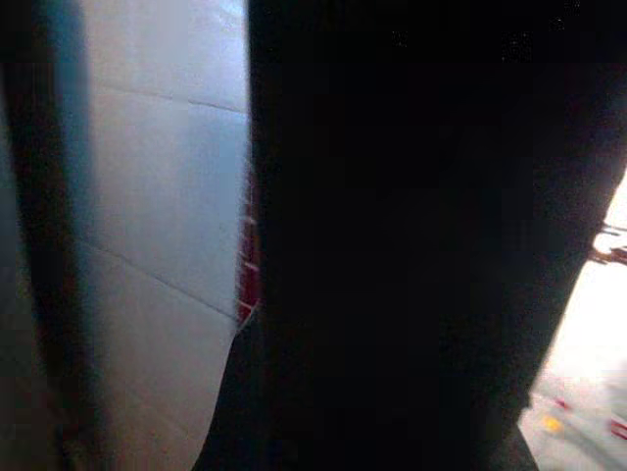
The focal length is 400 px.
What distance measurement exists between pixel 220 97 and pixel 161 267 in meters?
0.24

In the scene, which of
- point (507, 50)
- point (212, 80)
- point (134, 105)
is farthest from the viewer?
point (134, 105)

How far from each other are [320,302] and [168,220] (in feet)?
1.48

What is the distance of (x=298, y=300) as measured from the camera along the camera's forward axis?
6.1cm

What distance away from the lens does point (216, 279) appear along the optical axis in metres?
0.45

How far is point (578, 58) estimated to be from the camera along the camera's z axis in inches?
2.23

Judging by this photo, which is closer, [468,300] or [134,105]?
[468,300]

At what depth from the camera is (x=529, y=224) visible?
0.06m

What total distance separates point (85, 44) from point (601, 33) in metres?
0.56

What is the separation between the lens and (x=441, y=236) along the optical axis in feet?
0.20

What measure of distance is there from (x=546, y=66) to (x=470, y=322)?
0.04 metres

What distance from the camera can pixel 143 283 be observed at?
0.55 metres

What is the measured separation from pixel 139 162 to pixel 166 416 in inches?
15.20

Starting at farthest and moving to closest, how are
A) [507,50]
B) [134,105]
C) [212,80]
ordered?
[134,105] > [212,80] > [507,50]

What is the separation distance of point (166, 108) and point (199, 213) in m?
0.12

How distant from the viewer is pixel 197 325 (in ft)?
1.63

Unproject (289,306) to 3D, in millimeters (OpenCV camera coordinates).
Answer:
(-4, 11, 61)

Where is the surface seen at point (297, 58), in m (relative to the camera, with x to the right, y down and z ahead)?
(-0.002, -0.025, 0.056)

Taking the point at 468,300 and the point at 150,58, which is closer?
the point at 468,300

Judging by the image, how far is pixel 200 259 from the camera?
1.510ft

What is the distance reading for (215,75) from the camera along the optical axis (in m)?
0.37

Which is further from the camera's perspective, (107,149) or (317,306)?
(107,149)

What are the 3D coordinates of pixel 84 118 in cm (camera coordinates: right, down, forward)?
(-29.7, -14.7, 51.7)
